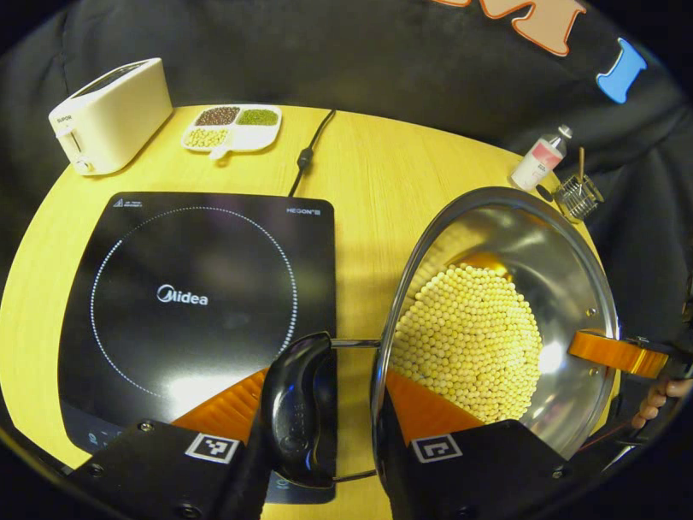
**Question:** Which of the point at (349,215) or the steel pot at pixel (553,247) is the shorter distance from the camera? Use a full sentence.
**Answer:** Of the point at (349,215) and the steel pot at pixel (553,247), the one in front from the camera's view is the steel pot at pixel (553,247).

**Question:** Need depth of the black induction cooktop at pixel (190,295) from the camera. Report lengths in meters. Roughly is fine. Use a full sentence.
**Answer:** The black induction cooktop at pixel (190,295) lies at roughly 0.20 m from the camera.

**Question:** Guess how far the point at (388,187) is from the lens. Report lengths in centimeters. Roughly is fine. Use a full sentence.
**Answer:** Measured from the camera, the point at (388,187) is 38 cm away.

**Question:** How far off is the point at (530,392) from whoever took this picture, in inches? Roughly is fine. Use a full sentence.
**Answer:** From the lens, the point at (530,392) is about 7 in away.

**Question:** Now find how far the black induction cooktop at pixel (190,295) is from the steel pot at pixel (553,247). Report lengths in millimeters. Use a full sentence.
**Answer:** Between the steel pot at pixel (553,247) and the black induction cooktop at pixel (190,295), the distance is 313 mm.

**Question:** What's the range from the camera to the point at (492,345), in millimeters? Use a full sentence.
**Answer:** From the viewpoint of this photo, the point at (492,345) is 184 mm away.

